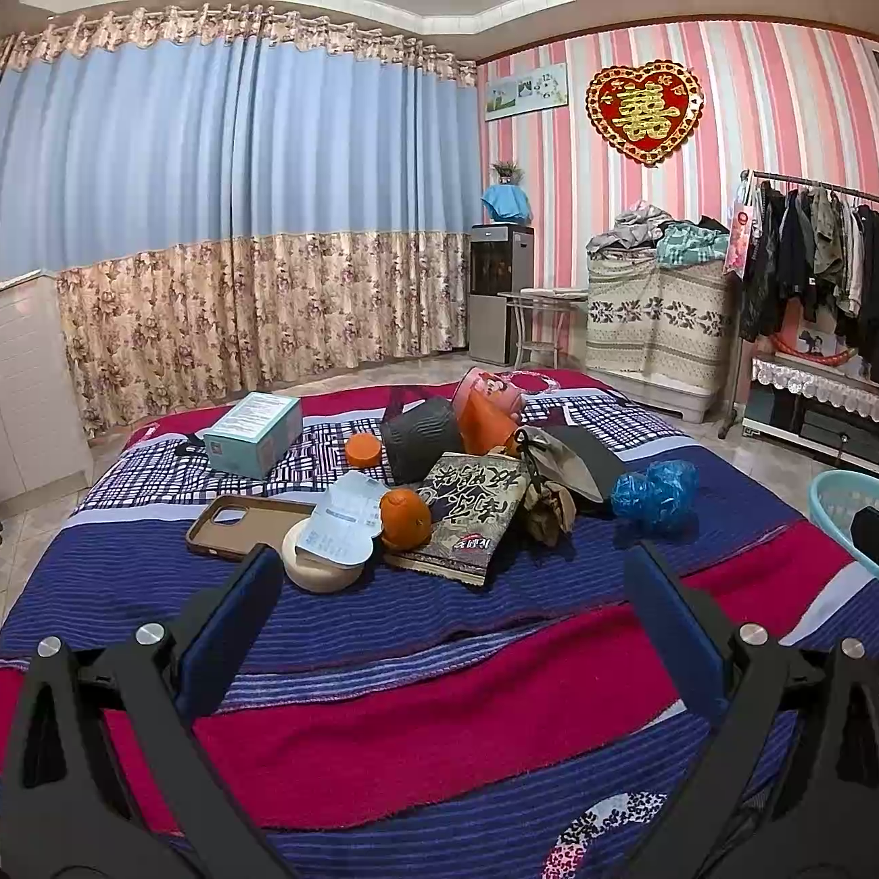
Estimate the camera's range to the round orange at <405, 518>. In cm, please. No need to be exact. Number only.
29
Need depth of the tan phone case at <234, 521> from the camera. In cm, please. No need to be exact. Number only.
33
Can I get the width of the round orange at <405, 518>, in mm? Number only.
37
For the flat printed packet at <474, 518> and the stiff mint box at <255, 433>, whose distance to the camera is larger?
stiff mint box
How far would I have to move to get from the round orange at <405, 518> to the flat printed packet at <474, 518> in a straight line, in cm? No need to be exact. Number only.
5
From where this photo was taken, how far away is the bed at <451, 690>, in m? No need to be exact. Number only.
0.19
